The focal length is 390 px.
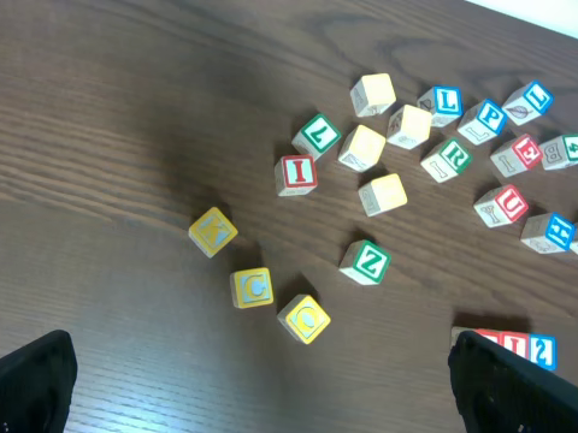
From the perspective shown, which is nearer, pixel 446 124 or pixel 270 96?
pixel 270 96

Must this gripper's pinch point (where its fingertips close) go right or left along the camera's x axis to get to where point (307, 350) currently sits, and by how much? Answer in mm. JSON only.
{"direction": "right", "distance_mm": 24}

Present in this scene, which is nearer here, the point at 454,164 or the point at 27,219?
the point at 27,219

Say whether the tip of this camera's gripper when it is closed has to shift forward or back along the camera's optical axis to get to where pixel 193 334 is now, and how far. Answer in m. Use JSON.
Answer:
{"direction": "forward", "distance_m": 0.235}

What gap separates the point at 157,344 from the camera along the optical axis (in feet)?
1.051

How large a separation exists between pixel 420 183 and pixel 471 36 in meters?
0.202

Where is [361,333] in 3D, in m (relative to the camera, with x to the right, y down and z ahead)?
(0.067, 0.110, 0.370)

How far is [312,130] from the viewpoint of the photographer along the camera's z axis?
0.362 m

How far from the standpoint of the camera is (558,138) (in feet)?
1.455

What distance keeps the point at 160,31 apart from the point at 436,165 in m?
0.305

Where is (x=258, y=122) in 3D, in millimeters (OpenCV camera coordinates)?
(-31, -93, 383)

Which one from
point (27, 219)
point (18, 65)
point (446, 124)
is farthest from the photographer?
point (446, 124)

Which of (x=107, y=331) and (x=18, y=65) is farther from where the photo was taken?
(x=18, y=65)

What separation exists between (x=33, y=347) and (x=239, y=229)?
28.1 centimetres

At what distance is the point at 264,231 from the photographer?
36.4 cm

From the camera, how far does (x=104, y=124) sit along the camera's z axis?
0.343 metres

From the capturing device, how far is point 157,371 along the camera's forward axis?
0.317m

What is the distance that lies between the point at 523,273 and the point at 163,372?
0.375 meters

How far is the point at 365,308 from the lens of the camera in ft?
1.233

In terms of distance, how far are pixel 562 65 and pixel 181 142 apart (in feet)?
1.555

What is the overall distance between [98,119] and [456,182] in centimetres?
36.6

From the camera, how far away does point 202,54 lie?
0.381 meters

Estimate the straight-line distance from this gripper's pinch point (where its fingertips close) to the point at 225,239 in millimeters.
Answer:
232

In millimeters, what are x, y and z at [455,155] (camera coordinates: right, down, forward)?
(164, -60, 399)

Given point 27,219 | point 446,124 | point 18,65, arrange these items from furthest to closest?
point 446,124, point 18,65, point 27,219

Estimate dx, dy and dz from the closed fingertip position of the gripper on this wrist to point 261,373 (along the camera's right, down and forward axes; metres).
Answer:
(-0.016, 0.103, 0.244)

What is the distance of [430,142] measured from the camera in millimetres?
430
